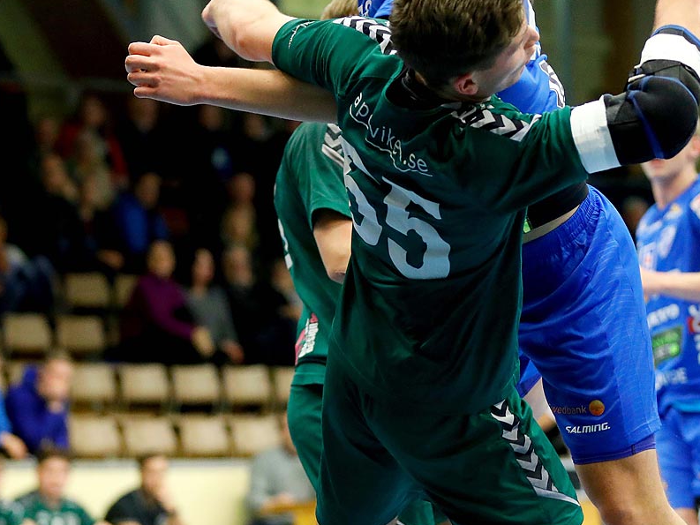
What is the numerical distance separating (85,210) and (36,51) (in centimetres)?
526

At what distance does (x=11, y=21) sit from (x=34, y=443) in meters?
8.79

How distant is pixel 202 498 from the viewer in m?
13.6

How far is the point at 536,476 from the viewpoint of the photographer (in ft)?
12.5

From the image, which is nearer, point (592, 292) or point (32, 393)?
point (592, 292)

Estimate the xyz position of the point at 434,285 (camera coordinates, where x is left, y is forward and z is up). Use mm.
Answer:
(-168, 3711, -45)

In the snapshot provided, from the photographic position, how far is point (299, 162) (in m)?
4.61

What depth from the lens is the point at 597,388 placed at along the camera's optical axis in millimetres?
4275

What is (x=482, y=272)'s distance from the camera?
3.72 m

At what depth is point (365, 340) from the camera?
12.5ft

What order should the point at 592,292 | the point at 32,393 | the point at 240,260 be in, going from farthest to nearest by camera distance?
the point at 240,260
the point at 32,393
the point at 592,292

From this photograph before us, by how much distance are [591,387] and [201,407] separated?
11.0 meters

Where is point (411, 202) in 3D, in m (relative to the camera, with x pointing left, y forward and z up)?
(-0.12, 3.67, 0.12)

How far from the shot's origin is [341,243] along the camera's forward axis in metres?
4.33

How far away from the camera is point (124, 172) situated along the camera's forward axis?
1720 centimetres

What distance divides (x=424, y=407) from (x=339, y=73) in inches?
27.0

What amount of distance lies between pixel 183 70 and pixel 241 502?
10.1m

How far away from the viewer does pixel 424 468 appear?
3769mm

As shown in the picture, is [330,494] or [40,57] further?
[40,57]

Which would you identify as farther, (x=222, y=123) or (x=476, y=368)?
(x=222, y=123)

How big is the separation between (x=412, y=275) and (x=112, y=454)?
10480mm

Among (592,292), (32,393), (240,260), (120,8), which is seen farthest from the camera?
(120,8)

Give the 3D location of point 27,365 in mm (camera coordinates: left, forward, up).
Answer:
(2286, 13484, -734)
